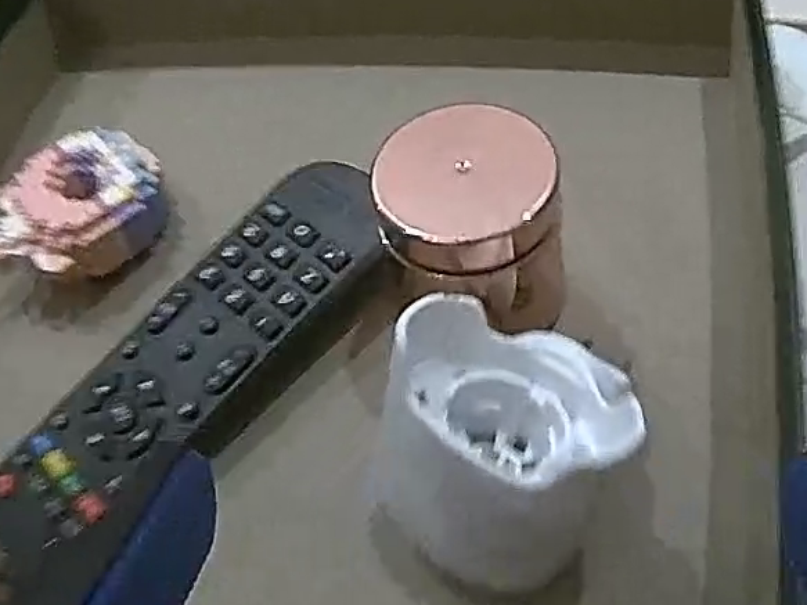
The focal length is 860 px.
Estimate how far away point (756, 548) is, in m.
0.188
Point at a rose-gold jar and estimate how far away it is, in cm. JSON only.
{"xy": [469, 200], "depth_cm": 19.8}
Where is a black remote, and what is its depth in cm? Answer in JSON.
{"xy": [206, 352], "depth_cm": 22.2}
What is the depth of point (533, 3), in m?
0.293
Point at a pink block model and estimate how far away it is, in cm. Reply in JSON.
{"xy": [82, 206], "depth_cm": 24.6}
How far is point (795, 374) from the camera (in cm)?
16.1
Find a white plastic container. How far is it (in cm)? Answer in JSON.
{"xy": [504, 463], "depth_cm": 16.5}
